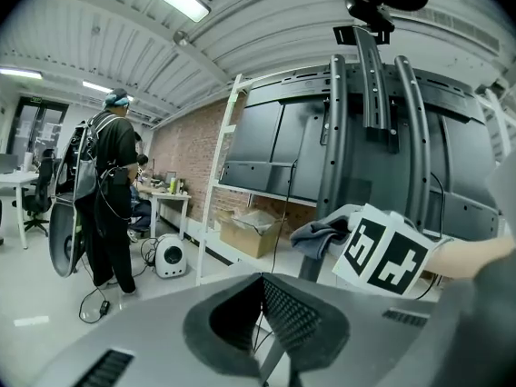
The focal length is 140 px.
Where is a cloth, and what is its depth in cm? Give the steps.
Location: (311, 239)
Endpoints: (301, 252), (328, 224)
Size in the image = sqrt((328 - 301)^2 + (252 - 224)^2) = 39 px
Physical size ≈ 7.0 cm
Distance = focal length * physical size / size in the image = 140 * 7.0 / 39 = 25.1 cm
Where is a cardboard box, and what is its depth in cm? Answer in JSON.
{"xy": [246, 239], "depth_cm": 81.4}
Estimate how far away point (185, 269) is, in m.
1.291
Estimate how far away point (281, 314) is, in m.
0.078
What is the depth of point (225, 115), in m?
0.955
